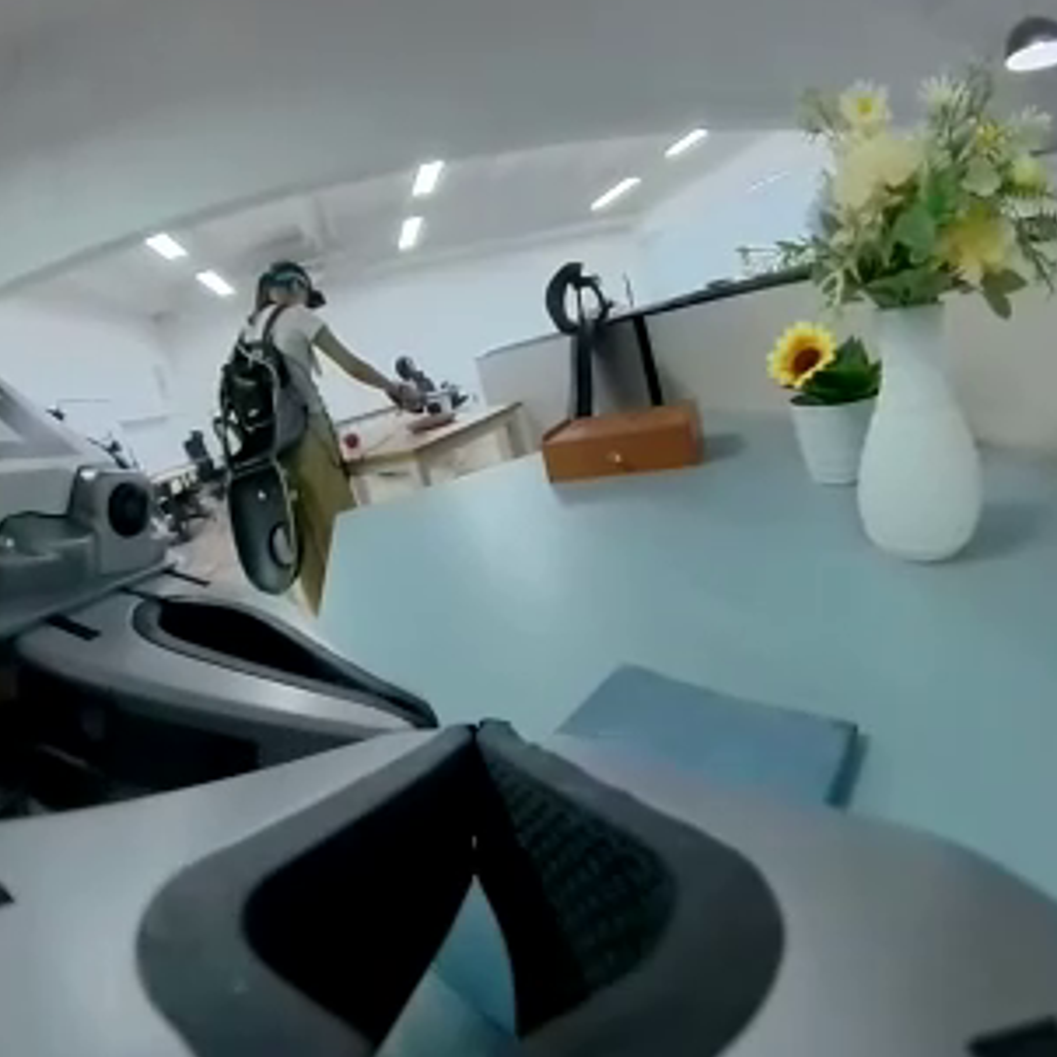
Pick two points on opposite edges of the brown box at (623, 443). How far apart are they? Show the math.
Actual size ≈ 24.3 cm
Edges: (543, 456), (698, 432)
Apparent size = √((698 − 543)² + (456 − 432)²) = 157 px
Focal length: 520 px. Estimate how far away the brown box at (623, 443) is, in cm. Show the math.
Distance = focal length × actual size / apparent size = 520 × 24.3 / 157 = 80.5 cm
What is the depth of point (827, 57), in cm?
265.1
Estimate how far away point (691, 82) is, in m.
2.632
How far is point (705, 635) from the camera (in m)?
0.360
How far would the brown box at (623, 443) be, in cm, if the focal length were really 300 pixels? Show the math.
Distance = focal length × actual size / apparent size = 300 × 24.3 / 157 = 46.4 cm
